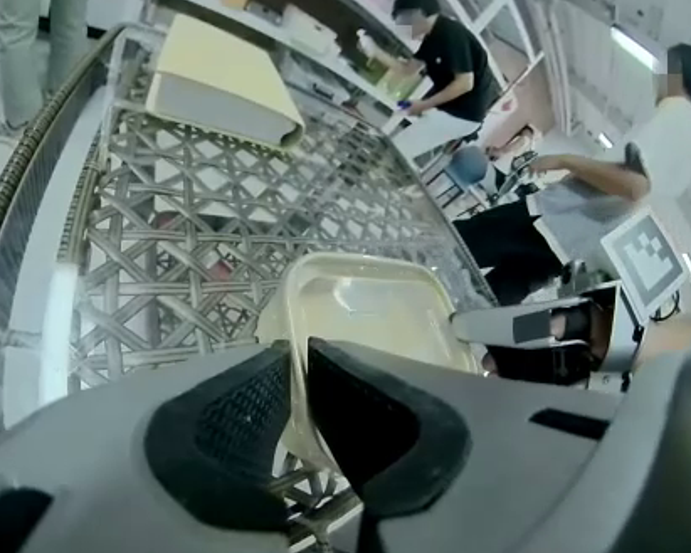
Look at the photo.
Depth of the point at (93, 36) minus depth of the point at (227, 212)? 461 mm.
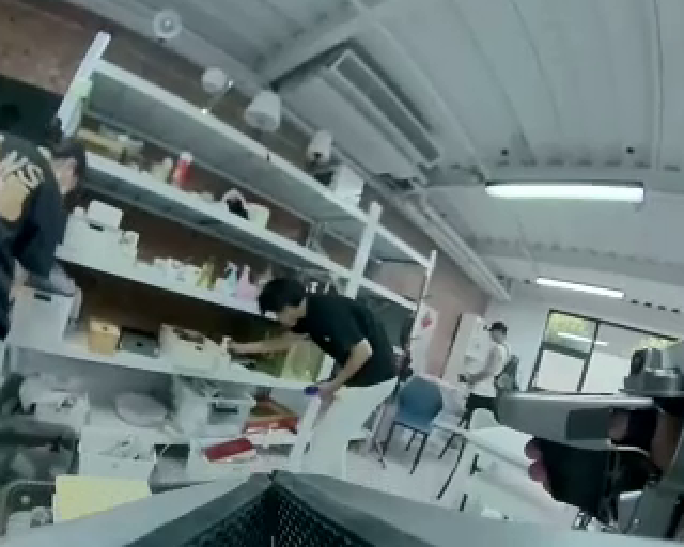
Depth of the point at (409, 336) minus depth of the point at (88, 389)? 1453 mm.
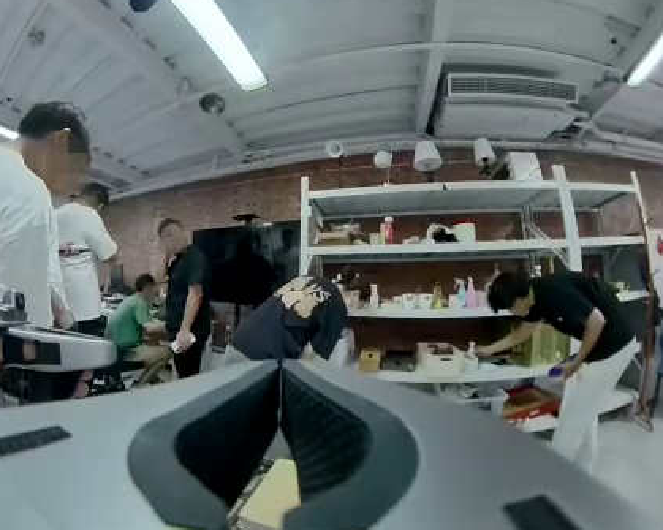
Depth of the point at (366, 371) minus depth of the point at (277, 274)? -389 mm.
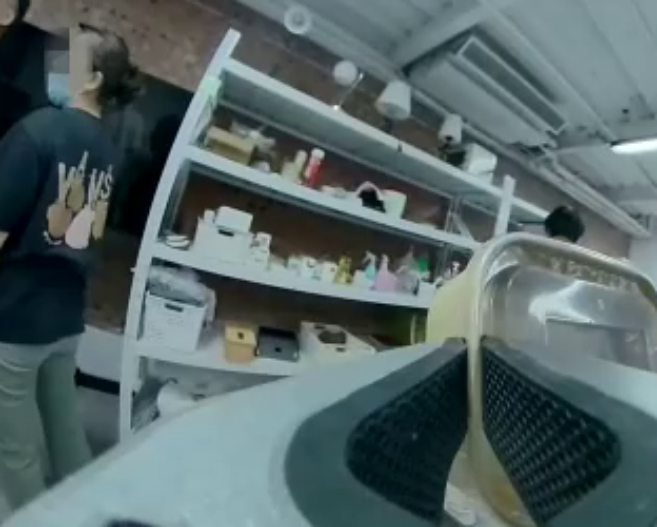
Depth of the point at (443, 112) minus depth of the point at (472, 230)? -404 mm.
